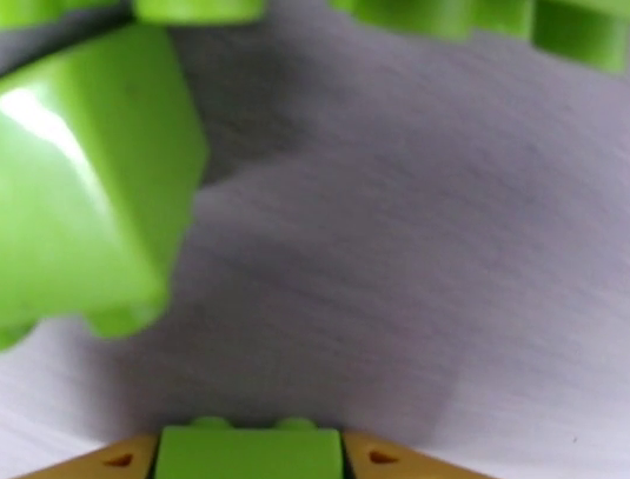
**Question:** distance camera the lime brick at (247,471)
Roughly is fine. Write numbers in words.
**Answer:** seventy-five millimetres

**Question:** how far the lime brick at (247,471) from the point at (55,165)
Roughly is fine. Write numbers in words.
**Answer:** sixty-three millimetres

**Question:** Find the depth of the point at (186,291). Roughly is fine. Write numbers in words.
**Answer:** seventy-two millimetres

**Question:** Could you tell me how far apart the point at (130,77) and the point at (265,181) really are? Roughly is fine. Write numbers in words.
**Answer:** twenty-eight millimetres

